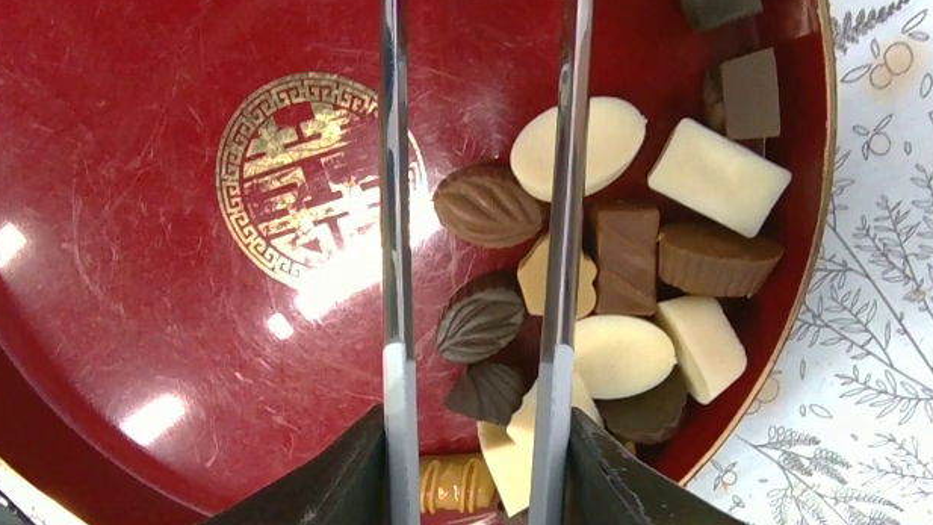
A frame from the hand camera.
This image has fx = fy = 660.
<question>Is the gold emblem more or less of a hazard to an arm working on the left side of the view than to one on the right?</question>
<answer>More</answer>
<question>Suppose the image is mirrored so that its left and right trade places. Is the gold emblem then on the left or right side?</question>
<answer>Right</answer>
